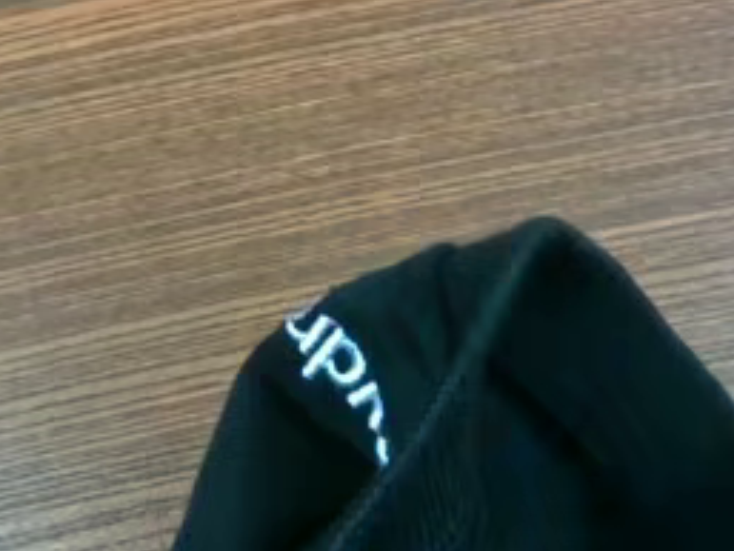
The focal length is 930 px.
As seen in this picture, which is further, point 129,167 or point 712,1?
point 712,1

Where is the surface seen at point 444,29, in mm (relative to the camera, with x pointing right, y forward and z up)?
(19, 246, 62)

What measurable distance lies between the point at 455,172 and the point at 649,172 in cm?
4.6

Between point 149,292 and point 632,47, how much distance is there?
0.446 ft

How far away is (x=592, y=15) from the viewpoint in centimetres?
25.1

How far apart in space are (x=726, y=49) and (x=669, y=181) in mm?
42

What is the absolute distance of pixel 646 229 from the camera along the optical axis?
0.23m

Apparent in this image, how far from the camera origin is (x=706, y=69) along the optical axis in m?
0.25

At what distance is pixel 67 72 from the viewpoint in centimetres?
23.4

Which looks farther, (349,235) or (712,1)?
(712,1)

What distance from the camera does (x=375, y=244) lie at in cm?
22.0

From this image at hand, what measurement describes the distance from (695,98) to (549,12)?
0.04 meters

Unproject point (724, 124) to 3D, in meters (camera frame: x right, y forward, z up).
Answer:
(0.085, 0.241, 0.036)

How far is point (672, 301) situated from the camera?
0.722 feet

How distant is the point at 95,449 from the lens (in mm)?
195

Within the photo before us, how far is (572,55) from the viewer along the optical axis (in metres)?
0.25

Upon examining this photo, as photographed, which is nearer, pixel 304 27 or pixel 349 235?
pixel 349 235

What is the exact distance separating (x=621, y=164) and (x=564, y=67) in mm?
30

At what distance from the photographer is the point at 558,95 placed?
0.24m

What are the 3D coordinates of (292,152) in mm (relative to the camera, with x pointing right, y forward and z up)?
(-19, 229, 30)
